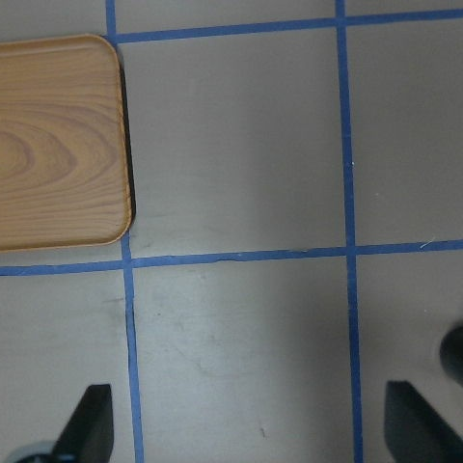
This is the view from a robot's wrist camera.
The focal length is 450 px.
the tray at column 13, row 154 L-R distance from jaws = left by 9 inches
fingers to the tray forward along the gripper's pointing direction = 13 inches
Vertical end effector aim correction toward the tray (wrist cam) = up
